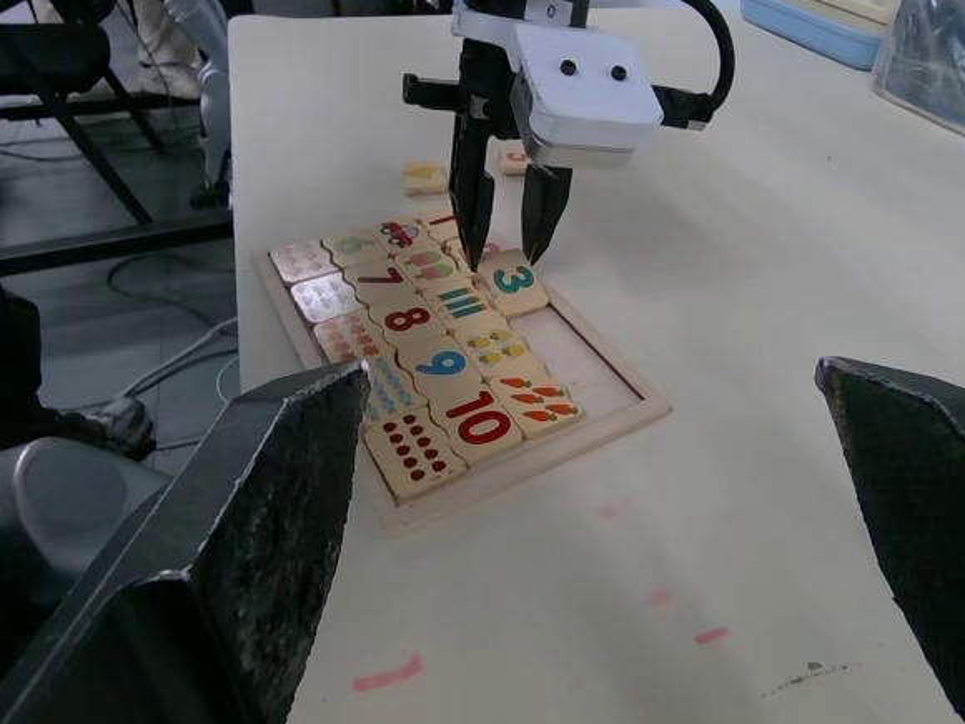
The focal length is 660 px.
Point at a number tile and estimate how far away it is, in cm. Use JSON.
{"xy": [408, 446], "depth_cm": 25.2}
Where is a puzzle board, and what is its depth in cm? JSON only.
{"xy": [544, 350], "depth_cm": 30.4}
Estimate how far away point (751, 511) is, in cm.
24.1
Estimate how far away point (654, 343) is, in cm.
31.5
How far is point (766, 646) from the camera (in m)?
0.201
